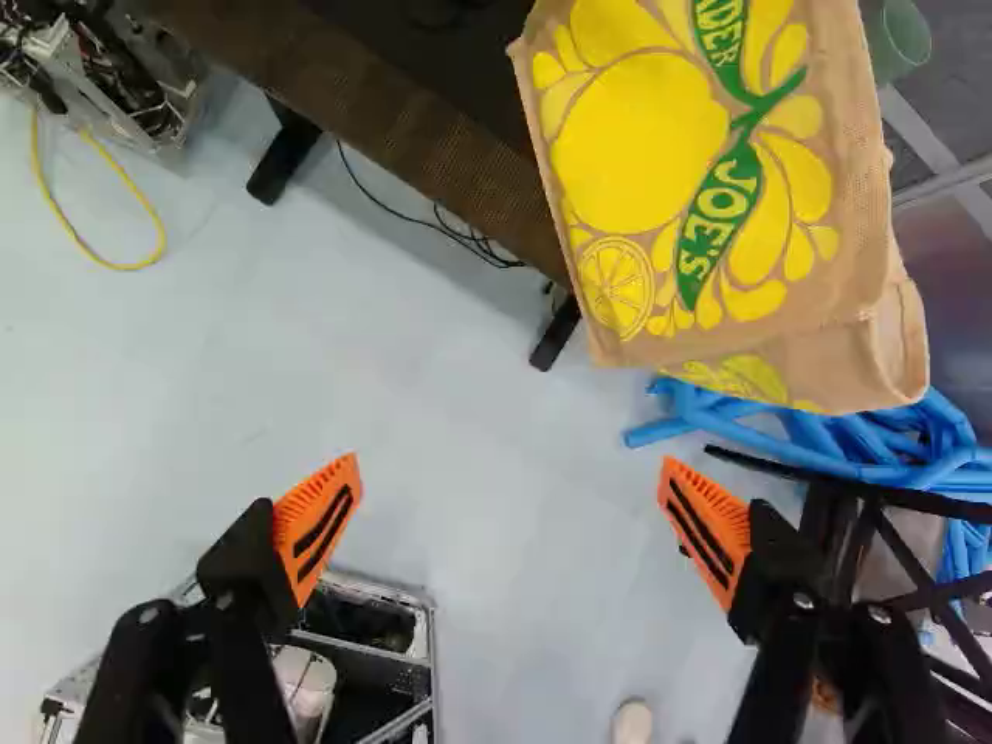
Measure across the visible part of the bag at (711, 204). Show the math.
True size ≈ 31.2 cm
Endpoints: (558, 236), (890, 168)
Apparent size = sqrt((890 - 558)^2 + (236 - 168)^2) = 339 px
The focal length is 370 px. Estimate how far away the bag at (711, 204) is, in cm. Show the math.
Depth = focal length * true size / apparent size = 370 * 31.2 / 339 = 34.1 cm
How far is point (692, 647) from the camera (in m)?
1.305
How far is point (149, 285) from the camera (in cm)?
91.5
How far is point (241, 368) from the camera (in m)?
0.969
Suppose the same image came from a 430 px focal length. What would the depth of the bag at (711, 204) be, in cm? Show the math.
Depth = focal length * true size / apparent size = 430 * 31.2 / 339 = 39.6 cm
